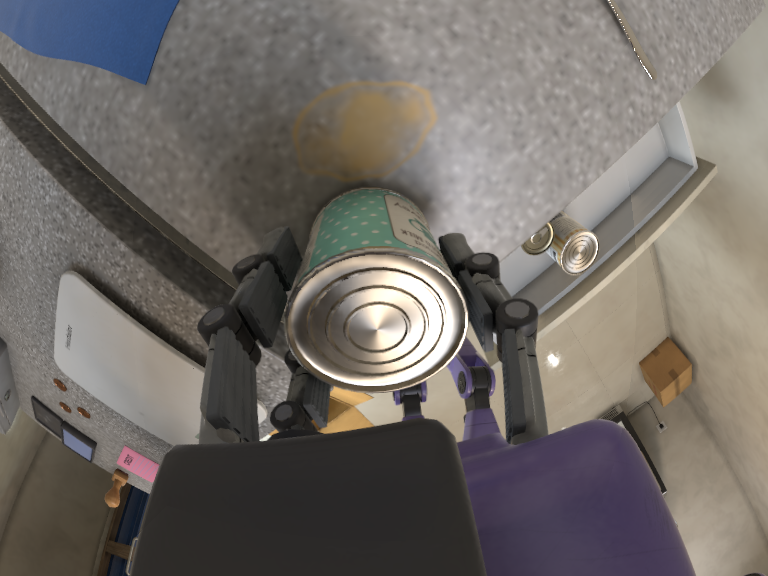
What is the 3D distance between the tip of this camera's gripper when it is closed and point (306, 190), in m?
0.071

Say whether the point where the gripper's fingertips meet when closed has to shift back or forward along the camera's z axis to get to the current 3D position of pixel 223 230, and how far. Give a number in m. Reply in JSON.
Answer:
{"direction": "forward", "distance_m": 0.026}

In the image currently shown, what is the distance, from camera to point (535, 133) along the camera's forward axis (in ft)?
0.526

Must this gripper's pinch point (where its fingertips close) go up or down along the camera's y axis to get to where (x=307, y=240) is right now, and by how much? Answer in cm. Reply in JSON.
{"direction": "up", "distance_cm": 2.9}

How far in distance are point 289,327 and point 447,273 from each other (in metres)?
0.064

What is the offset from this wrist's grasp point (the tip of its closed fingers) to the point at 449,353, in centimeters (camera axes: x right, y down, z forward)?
(3.1, 2.9, -1.7)

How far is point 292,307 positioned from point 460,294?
6.3 centimetres

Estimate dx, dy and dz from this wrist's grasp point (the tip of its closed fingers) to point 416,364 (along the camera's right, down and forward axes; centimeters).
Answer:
(1.7, 3.4, -1.5)

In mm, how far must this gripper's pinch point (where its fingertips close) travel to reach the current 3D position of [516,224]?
104

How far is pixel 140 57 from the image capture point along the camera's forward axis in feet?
0.369

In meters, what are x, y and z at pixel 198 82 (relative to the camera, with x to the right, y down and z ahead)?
(-0.101, -0.112, 0.130)

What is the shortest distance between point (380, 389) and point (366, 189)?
10.5cm

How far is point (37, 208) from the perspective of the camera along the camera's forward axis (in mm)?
146

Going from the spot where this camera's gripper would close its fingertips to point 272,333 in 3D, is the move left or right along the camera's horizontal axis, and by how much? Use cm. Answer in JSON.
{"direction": "left", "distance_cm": 3.7}

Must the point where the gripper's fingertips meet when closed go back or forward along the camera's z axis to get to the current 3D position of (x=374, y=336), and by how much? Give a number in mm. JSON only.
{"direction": "back", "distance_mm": 24}

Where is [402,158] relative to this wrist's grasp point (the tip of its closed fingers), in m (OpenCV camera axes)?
(0.013, -0.071, 0.012)

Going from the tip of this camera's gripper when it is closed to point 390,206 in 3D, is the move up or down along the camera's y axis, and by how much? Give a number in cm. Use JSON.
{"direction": "up", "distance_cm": 3.9}

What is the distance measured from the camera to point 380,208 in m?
0.144

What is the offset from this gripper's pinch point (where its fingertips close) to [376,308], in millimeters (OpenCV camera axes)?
(0, 8, -31)

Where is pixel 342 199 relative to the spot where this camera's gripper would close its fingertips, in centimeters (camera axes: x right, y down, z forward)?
(-1.9, -4.7, 1.2)
